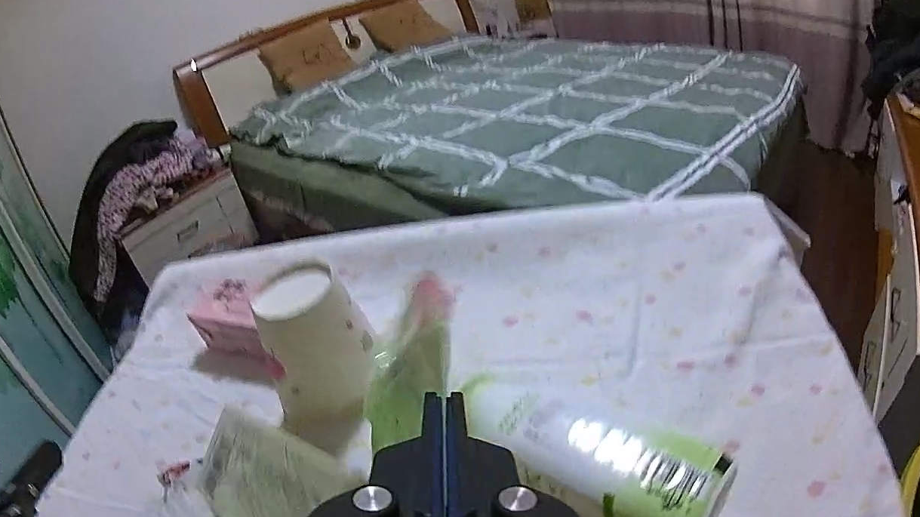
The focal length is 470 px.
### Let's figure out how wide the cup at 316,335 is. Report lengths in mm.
63mm

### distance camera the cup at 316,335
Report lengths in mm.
249mm

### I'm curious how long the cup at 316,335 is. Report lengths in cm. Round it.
10cm

